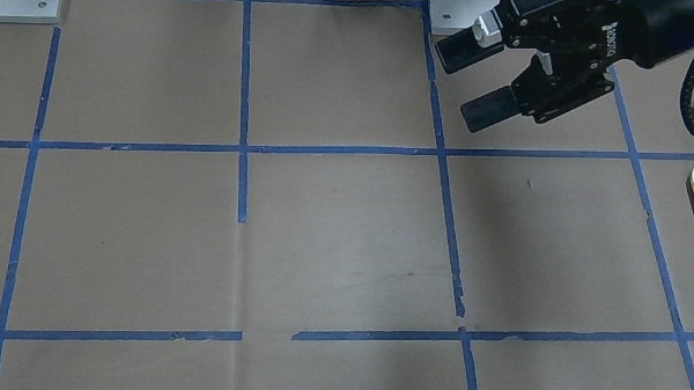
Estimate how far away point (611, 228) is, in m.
0.940
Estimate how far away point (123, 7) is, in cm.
108.0
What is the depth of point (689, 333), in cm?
87.5
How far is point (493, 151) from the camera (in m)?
0.988
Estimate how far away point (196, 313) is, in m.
0.863
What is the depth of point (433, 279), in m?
0.898
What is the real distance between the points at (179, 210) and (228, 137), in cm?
11.6
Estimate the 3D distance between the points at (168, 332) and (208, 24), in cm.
42.9
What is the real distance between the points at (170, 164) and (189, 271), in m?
0.140
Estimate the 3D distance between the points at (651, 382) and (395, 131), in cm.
40.4
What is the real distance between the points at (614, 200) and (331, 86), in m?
0.372
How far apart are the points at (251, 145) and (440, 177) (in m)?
0.230
